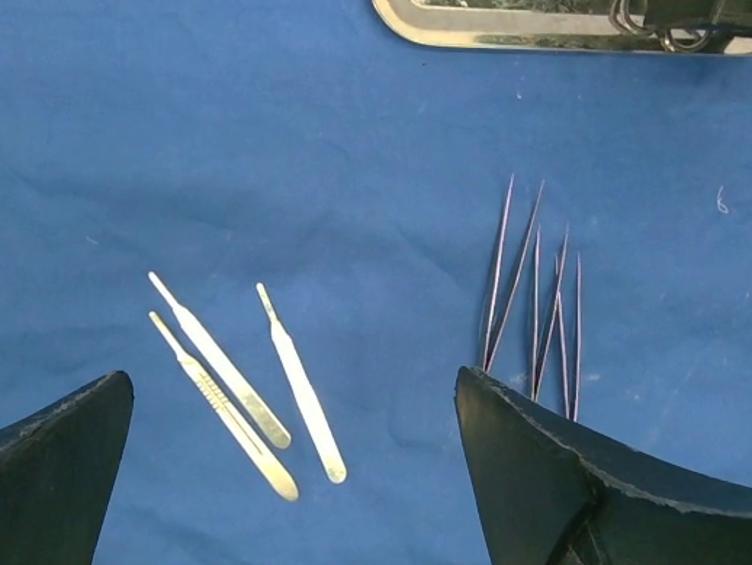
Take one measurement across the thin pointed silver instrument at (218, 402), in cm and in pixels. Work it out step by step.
True span ≈ 13.6 cm
Edges: (149, 316), (295, 499)
Span in the image = √((295 - 149)² + (499 - 316)²) = 234 px
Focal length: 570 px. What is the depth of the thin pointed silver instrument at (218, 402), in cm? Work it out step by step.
Depth = focal length × true span / span in the image = 570 × 13.6 / 234 = 33.1 cm
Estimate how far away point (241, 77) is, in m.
0.30
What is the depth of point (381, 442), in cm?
33.1
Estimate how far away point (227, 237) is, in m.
0.31
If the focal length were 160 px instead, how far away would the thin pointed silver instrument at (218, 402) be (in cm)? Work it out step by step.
Depth = focal length × true span / span in the image = 160 × 13.6 / 234 = 9.3 cm
